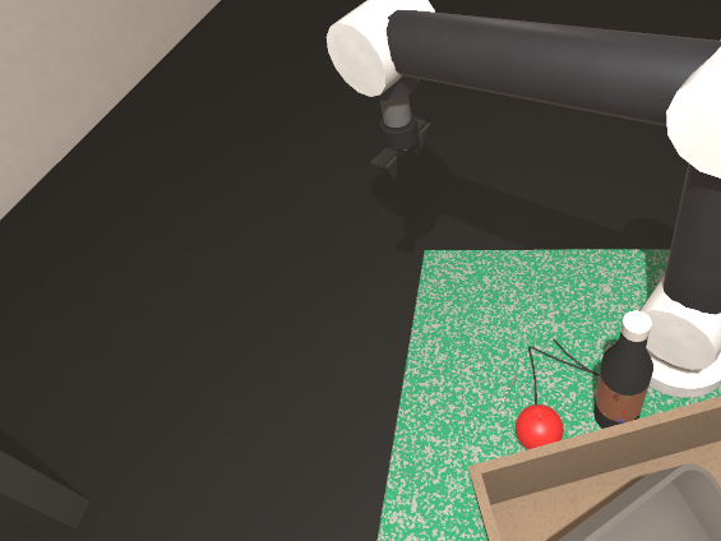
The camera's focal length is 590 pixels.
### Find which of pixel column 483, row 65 and pixel column 596, row 119 lies farther from the camera. Tell me briefly.
Pixel column 596, row 119 lies farther out.

### pixel column 497, row 214 vs pixel column 691, row 505, which is further away
Tell me briefly.
Pixel column 497, row 214 is farther.

### Give me the range from the camera to pixel column 569, row 208. I need it in metres. Tell me briefly.
I'd estimate 2.10 m.

### Which is closer to where the photo was taken from, pixel column 577, row 73 or pixel column 623, row 190? Tell me briefly.
Closer: pixel column 577, row 73

### Q: distance between pixel column 577, row 73 and pixel column 483, row 65? I need it in metres. Tell me briefly.
The distance is about 0.12 m.

